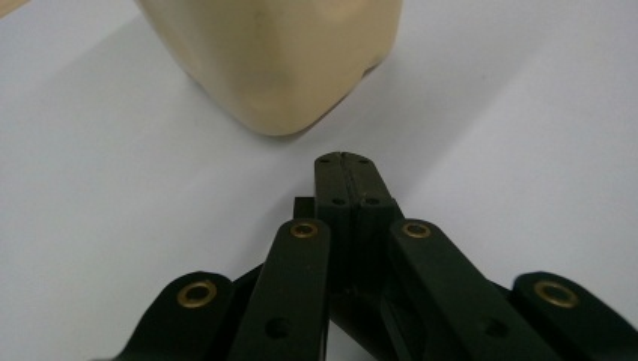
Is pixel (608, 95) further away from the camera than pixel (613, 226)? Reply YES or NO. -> YES.
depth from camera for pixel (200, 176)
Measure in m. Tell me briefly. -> Somewhere near 0.133 metres.
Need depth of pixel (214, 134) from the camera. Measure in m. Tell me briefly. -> 0.142 metres or so.
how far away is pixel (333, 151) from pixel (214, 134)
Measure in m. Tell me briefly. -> About 0.053 metres.
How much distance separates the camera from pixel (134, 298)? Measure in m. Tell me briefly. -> 0.116 metres or so.
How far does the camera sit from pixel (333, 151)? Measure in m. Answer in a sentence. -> Its depth is about 0.133 metres.
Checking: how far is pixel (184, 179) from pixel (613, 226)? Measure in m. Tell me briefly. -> About 0.158 metres.
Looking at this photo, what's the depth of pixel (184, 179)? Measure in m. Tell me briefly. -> Around 0.133 metres.
